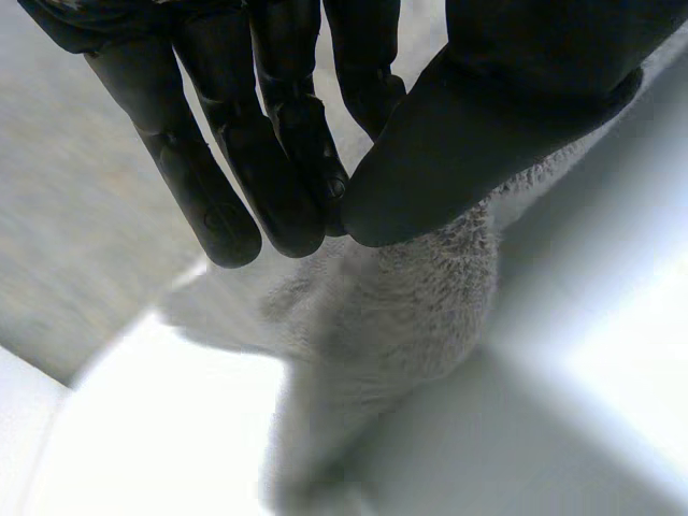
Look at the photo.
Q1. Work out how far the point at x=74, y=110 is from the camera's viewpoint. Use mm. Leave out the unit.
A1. 524

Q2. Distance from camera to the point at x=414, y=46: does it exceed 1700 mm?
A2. no

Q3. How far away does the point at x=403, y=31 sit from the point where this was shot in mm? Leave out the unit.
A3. 666

